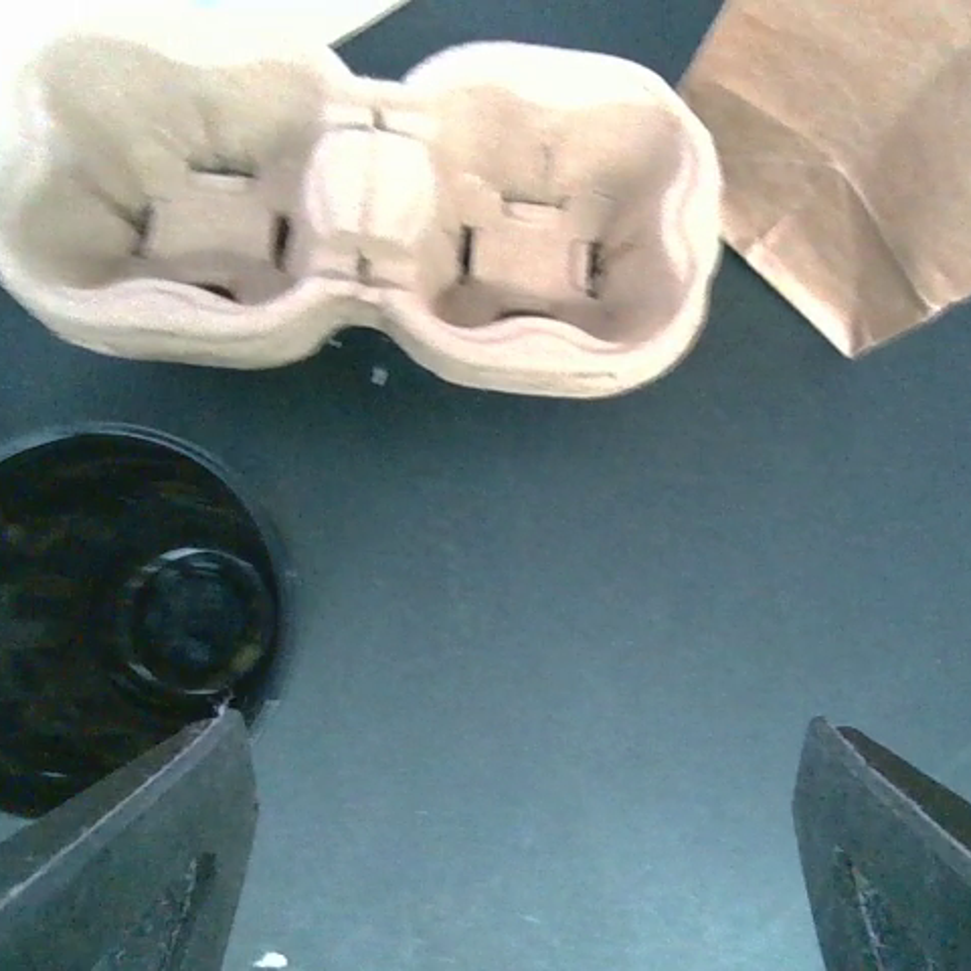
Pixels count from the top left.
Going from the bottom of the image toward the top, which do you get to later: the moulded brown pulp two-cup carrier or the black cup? The moulded brown pulp two-cup carrier.
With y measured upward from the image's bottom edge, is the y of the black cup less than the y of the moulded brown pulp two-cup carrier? Yes.
